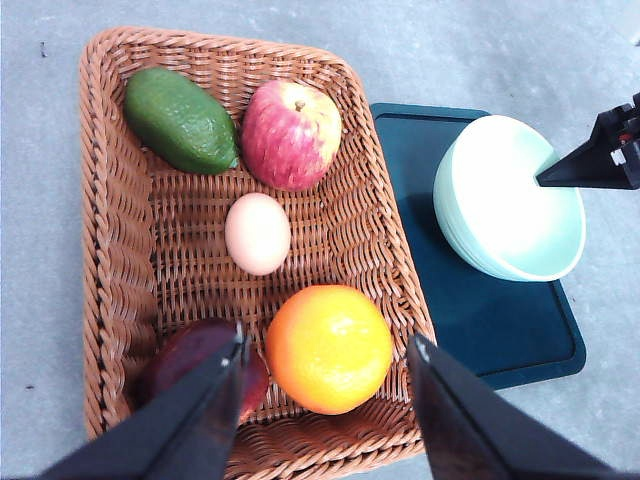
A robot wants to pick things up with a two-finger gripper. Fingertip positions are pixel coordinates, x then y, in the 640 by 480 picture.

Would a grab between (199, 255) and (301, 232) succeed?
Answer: Yes

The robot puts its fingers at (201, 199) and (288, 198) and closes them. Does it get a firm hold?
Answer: No

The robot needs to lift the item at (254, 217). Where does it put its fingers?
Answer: [[207, 247], [296, 241]]

